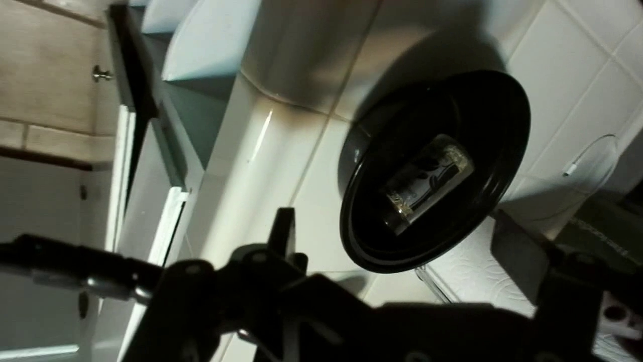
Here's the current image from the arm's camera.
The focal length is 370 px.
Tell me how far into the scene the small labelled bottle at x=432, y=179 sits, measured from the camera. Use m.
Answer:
Roughly 0.314 m.
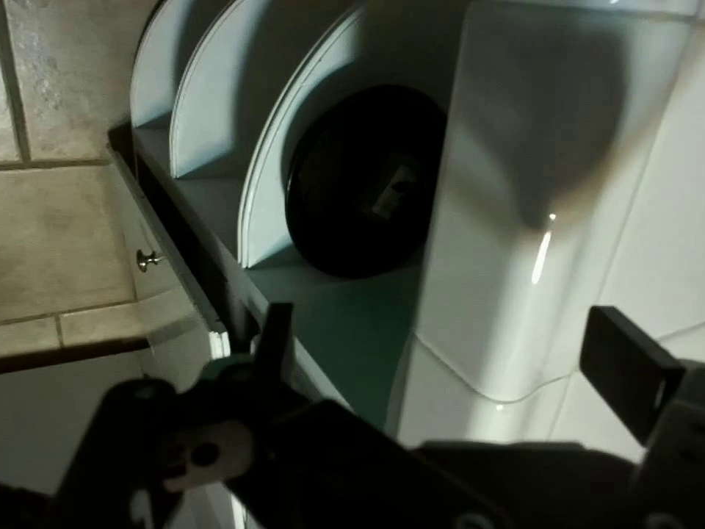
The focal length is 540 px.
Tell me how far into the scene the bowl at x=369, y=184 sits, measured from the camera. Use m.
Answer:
Roughly 0.505 m.
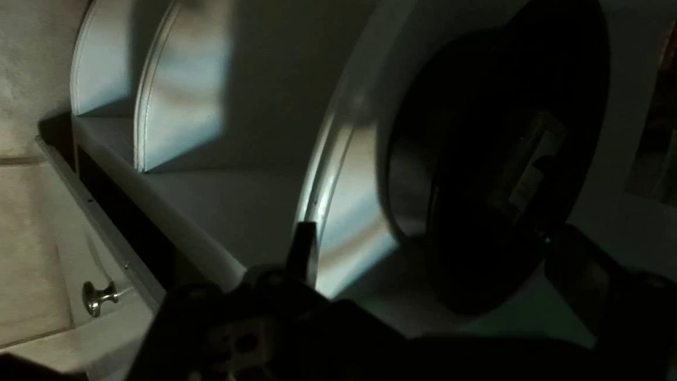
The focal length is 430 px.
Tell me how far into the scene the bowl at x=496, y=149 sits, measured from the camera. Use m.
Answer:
Roughly 0.254 m.
